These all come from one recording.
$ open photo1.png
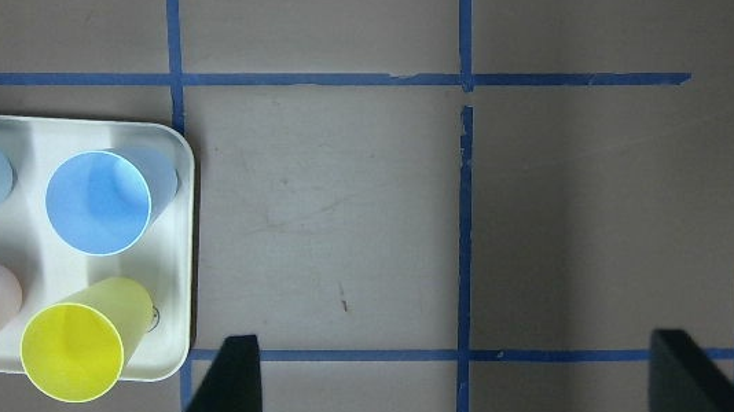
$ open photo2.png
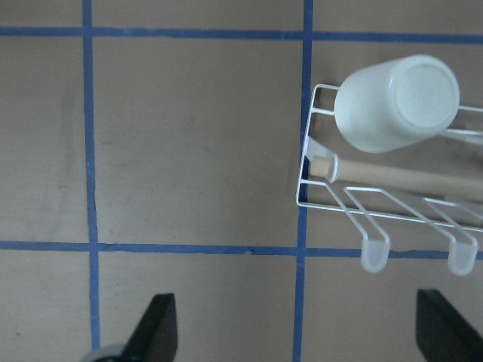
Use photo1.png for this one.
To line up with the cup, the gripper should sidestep left.
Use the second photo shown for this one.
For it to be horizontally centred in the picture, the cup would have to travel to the left.
